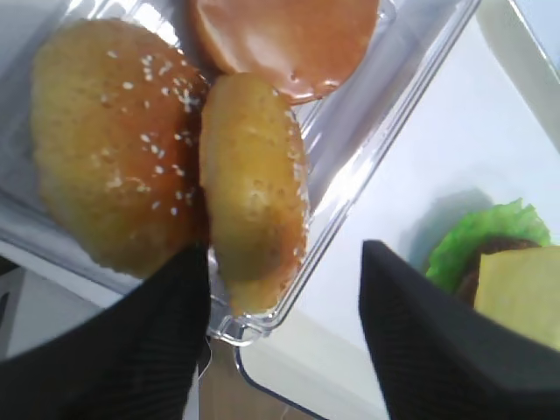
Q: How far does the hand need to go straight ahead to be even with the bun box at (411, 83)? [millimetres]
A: about 139 millimetres
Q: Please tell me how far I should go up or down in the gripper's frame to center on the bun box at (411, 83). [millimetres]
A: up 38 millimetres
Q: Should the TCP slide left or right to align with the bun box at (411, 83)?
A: right
